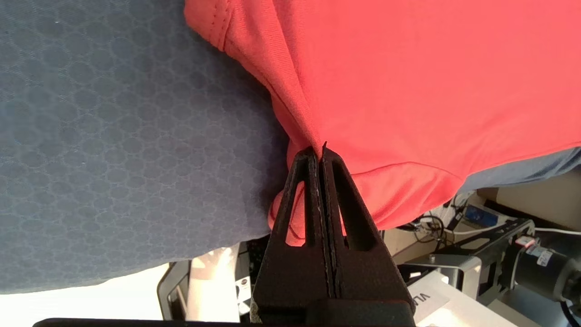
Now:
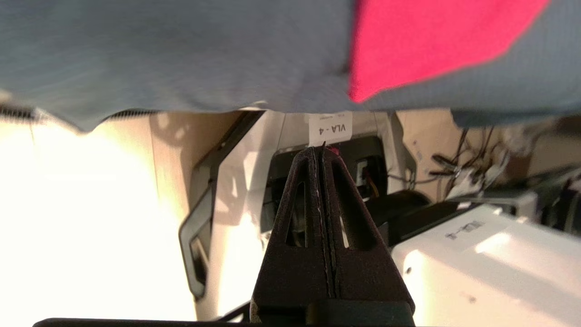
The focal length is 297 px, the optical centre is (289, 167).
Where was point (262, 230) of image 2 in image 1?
[238, 278]
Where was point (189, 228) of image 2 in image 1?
[167, 284]
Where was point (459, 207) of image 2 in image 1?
[411, 276]
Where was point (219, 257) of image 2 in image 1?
[197, 308]
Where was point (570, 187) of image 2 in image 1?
[516, 241]
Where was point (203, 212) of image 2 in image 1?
[181, 269]
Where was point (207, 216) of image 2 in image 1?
[185, 271]
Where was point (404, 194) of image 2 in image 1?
hidden
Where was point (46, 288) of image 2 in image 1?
out of view
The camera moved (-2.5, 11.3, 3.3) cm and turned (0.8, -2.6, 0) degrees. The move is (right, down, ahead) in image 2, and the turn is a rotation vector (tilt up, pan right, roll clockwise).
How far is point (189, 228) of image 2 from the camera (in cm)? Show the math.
Same point in image 1: (167, 284)
Lens distortion: small
Without the rotation = (167, 284) rotated by (-0.8, 2.6, 0) degrees = (182, 287)
Disparity in y = 287 - 228 = 59 px
Pixels from centre = 287 - 167 = 120 px
Depth = (focal length × move down - pixels from centre × move ahead) / disparity = (297 × 11.3 - 120 × 3.3) / 59 = (3356.1 - 396) / 59 = 2960.1 / 59 = 50.2 cm
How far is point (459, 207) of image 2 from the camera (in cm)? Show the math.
Same point in image 1: (411, 276)
Lens distortion: small
Without the rotation = (411, 276) rotated by (-0.8, 2.6, 0) degrees = (428, 283)
Disparity in y = 283 - 207 = 76 px
Pixels from centre = 283 - 167 = 116 px
Depth = (focal length × move down - pixels from centre × move ahead) / disparity = (297 × 11.3 - 116 × 3.3) / 76 = (3356.1 - 382.8) / 76 = 2973.3 / 76 = 39.1 cm
